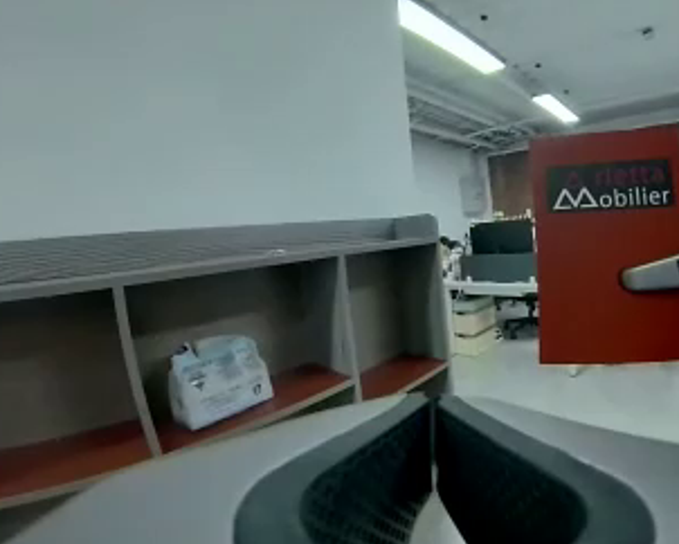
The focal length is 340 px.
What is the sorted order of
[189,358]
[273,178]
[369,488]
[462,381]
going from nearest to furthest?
[369,488] < [189,358] < [273,178] < [462,381]

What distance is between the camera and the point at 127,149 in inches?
18.49

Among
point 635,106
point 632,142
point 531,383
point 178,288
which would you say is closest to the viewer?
point 632,142

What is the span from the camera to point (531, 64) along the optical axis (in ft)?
8.936

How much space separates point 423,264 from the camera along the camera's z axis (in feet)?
2.413

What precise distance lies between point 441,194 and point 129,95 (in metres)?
4.202

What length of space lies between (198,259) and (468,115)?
415.3 centimetres

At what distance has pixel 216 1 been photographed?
1.695 ft

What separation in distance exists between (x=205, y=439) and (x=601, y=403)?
8.014 ft

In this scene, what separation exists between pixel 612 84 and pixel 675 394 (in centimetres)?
365.8

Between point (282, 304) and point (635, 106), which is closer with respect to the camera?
point (282, 304)

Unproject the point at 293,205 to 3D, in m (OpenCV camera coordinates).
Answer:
(-0.089, -0.124, 0.648)

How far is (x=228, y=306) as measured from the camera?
0.584 meters

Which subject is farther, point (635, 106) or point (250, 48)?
point (635, 106)

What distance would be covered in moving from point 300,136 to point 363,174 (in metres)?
0.172

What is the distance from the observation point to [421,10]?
1.458 metres

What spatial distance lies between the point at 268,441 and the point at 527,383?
9.353ft

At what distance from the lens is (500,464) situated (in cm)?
7.5

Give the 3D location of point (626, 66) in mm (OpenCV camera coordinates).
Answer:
(3014, -2251, 2408)

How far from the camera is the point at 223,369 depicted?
0.501 meters

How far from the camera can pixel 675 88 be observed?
8.172 ft

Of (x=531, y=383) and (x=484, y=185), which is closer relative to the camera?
(x=531, y=383)

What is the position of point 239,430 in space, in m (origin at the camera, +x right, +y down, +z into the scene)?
(-0.140, 0.213, 0.458)
